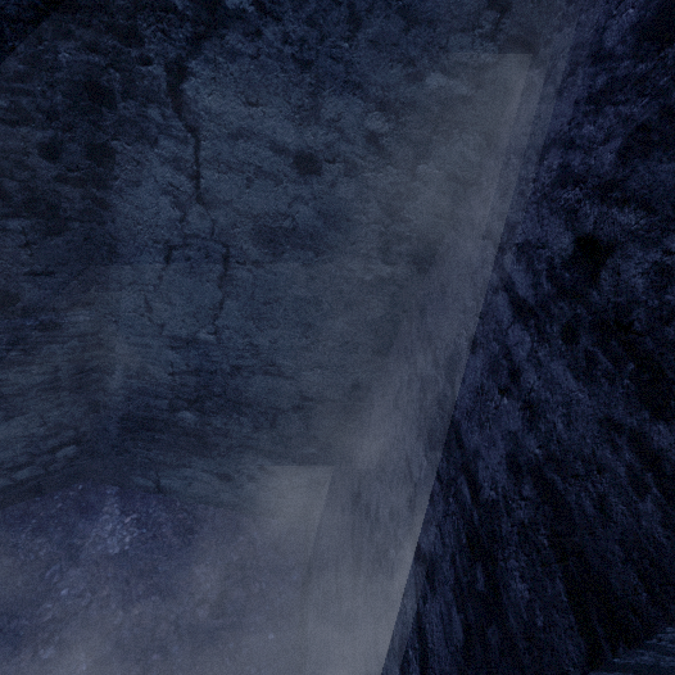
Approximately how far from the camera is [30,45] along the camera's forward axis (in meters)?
2.25

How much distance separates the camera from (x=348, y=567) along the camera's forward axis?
312 centimetres

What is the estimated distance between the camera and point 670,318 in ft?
3.69

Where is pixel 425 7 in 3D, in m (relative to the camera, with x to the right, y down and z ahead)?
(0.49, -1.85, 2.29)

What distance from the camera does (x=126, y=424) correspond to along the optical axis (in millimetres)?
4104

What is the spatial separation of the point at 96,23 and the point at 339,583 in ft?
13.3

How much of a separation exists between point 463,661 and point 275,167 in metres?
2.83

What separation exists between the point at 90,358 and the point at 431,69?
344 cm

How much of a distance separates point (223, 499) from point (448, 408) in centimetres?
346

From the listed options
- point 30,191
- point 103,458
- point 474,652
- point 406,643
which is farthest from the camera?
point 103,458

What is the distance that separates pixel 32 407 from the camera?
3575 millimetres

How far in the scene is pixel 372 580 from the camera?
2621mm

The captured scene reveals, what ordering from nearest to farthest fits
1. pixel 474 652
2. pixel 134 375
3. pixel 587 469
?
pixel 587 469 < pixel 474 652 < pixel 134 375

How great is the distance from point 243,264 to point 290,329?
658mm

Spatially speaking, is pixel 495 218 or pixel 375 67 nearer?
pixel 495 218

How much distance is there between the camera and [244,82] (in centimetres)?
250

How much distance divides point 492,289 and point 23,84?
2815mm

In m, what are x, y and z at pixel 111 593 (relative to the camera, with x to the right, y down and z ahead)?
(-2.08, 2.36, 3.83)

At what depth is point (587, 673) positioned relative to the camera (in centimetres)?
109

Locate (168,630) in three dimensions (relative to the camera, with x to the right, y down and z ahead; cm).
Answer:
(-152, 265, 374)

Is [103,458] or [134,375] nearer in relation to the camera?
[134,375]

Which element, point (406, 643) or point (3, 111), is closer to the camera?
point (406, 643)

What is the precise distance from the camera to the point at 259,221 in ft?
9.75
